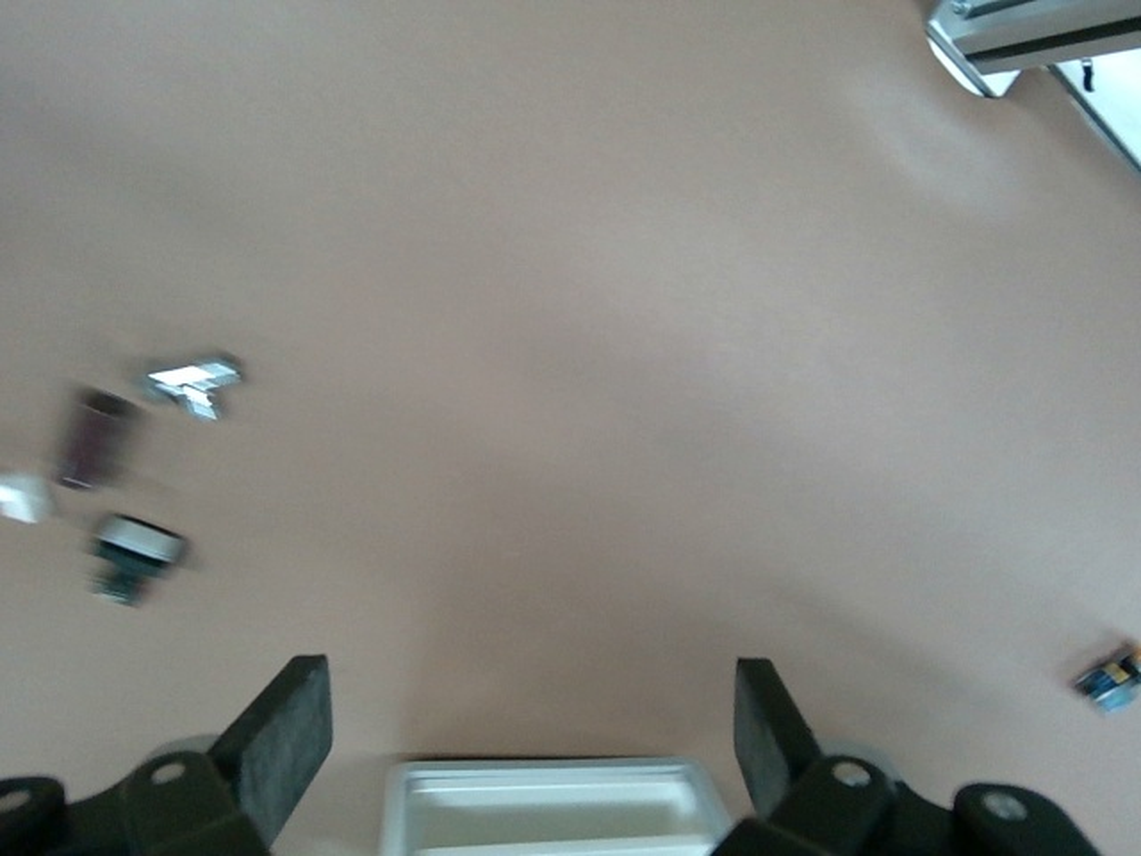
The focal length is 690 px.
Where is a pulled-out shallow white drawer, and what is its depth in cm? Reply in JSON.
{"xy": [592, 806], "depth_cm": 64.5}
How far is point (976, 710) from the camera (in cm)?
72.7
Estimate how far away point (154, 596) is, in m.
0.512
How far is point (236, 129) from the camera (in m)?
0.417
